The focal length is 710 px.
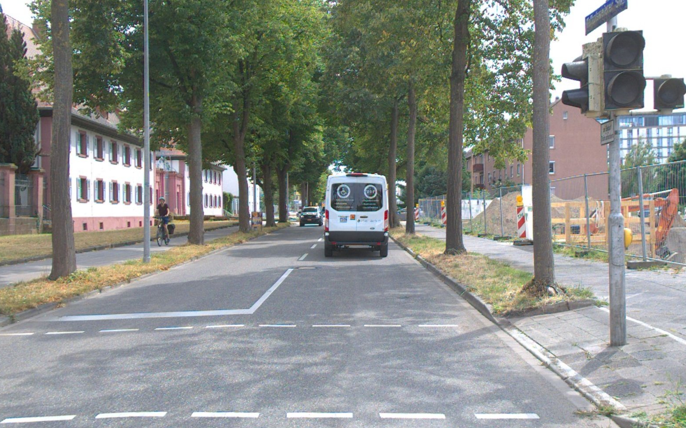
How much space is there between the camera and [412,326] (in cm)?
945

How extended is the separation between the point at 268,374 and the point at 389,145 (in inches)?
1685

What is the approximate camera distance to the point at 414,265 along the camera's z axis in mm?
19092

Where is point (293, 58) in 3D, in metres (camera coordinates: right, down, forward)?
(-2.37, -7.13, 34.40)

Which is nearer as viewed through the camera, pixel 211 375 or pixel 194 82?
pixel 211 375

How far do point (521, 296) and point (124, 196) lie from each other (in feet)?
168

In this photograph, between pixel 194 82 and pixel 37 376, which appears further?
pixel 194 82

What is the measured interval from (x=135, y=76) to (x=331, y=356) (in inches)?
820

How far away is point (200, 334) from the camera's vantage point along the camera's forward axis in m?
9.07

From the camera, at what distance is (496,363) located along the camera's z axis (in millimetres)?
7095

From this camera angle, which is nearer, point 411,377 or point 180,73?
point 411,377

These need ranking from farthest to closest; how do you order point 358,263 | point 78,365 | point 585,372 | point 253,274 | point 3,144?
point 3,144
point 358,263
point 253,274
point 78,365
point 585,372

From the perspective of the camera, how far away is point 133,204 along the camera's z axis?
5989 centimetres

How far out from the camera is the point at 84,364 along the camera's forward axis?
752 cm

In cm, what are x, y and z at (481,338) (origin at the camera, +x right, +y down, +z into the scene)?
(163, 140, 834)

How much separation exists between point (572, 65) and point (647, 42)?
0.73 m

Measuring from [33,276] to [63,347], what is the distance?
895 centimetres

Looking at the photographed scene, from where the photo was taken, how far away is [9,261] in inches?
771

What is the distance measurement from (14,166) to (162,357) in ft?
120

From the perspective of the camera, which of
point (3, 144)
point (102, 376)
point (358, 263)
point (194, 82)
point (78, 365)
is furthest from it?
point (3, 144)

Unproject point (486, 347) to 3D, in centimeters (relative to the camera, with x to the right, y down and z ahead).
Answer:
(163, 144, 800)

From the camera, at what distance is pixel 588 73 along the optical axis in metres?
7.14

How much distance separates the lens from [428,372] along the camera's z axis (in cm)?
674
